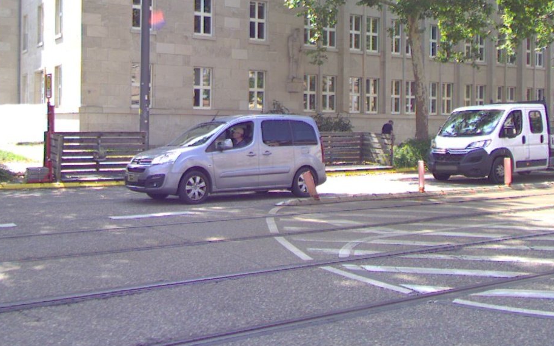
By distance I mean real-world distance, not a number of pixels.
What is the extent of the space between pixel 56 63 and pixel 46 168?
597 inches

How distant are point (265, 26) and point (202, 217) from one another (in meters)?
23.4

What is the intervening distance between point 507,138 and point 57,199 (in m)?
12.3

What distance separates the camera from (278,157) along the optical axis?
12714mm

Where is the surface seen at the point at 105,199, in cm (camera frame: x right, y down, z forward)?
(-333, 50, 1131)

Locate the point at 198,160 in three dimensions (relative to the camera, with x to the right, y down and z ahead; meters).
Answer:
(-1.55, -0.22, 11.59)

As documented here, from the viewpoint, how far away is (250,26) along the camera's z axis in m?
35.1

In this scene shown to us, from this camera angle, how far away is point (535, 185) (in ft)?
51.4

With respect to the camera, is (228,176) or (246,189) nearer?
(228,176)

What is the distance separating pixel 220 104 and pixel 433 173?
13.7 metres

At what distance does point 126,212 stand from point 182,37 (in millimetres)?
20038

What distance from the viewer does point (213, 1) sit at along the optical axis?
29.0 m

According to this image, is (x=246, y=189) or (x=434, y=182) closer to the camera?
(x=246, y=189)

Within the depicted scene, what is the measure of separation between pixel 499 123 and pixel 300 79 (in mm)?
16434

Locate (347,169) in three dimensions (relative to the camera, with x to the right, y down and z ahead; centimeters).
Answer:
(232, -12, 2058)

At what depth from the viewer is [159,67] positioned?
90.3 feet

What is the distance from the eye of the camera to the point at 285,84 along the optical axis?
31.9 metres

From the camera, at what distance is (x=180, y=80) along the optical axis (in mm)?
28258

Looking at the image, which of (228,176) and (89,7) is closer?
(228,176)

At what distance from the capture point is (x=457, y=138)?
17.4 metres

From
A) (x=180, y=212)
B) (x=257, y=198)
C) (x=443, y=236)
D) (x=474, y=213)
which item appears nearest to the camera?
(x=443, y=236)

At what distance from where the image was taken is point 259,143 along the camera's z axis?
1241cm

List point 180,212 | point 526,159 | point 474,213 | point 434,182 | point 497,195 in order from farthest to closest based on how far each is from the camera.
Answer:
point 526,159, point 434,182, point 497,195, point 474,213, point 180,212
